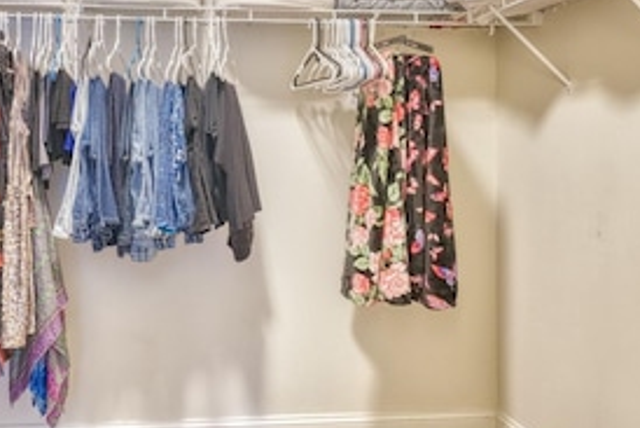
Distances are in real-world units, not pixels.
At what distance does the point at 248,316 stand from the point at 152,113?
35.7 inches

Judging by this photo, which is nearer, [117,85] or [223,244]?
[117,85]

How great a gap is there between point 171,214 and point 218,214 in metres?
0.17

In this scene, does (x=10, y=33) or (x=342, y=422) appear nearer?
(x=10, y=33)

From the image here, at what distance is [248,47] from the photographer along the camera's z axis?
237cm

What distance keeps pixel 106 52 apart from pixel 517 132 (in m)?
1.57

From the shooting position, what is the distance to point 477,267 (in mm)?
2723

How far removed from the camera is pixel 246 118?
2399mm

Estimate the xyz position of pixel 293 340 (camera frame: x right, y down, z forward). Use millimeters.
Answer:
(-126, 487, 2545)

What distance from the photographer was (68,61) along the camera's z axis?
2.11 metres

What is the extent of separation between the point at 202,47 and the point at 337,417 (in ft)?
5.05

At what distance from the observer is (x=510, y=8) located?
88.3 inches

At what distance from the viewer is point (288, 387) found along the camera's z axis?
255 centimetres

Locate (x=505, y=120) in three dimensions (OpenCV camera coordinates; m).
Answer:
(0.70, -0.38, 2.62)

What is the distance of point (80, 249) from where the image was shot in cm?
228

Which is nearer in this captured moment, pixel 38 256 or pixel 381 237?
pixel 38 256

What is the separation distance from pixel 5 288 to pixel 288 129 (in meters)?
1.19

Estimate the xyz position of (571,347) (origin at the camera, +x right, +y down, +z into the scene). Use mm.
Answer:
(790, 423, 2295)

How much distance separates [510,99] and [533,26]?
29 cm

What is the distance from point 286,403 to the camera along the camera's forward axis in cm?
256

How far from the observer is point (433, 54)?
2.45 metres
